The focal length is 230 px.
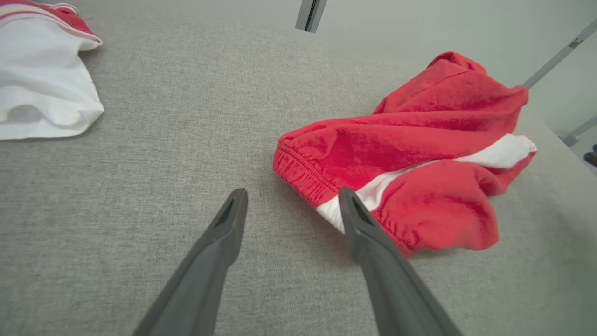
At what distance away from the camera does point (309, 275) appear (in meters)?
0.143

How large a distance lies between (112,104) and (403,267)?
211 mm

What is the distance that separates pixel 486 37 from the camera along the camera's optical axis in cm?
75.1

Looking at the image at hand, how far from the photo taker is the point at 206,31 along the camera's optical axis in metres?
0.264

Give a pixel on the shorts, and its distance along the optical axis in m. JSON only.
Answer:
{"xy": [410, 139], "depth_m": 0.161}

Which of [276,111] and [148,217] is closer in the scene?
[148,217]

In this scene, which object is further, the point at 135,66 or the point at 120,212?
the point at 135,66

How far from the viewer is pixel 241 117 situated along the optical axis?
0.631 ft

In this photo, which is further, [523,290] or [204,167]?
[523,290]

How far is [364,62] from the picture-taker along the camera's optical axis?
0.335 metres

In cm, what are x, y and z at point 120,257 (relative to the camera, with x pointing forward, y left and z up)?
(11.8, 9.5, -4.2)

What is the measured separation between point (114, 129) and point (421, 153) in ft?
0.708

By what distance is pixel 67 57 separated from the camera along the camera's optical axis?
155 mm

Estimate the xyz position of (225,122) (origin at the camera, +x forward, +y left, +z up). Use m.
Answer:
(0.185, 0.059, 0.045)

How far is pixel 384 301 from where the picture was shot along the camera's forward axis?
6.2cm

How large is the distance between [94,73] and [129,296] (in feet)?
0.583

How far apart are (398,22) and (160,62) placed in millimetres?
744

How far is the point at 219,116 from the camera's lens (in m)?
0.186
